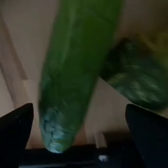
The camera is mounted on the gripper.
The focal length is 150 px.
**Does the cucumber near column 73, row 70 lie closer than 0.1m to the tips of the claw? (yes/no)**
Yes.

